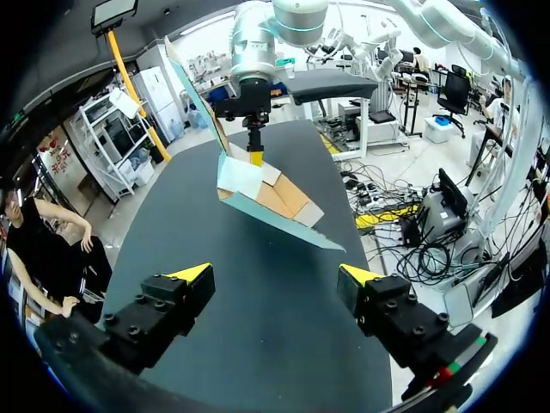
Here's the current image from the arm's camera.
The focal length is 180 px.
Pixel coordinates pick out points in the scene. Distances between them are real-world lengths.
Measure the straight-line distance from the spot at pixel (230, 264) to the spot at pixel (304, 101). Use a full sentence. The direct distance between the spot at pixel (230, 264) and the spot at pixel (304, 101) works out to 1.204m.
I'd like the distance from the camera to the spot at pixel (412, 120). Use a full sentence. From the lens, the spot at pixel (412, 120) is about 1.524m away.
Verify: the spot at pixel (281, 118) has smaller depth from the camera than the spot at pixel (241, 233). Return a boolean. false
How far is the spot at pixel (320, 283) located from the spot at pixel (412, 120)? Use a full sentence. The distance of the spot at pixel (320, 283) from the spot at pixel (412, 120) is about 2.269m.
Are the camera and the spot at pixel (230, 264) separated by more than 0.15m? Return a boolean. true
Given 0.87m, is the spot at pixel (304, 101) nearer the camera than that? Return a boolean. false
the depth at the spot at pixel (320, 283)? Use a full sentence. The depth of the spot at pixel (320, 283) is 0.260m.
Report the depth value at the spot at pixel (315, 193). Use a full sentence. The spot at pixel (315, 193) has a depth from the camera of 0.395m.
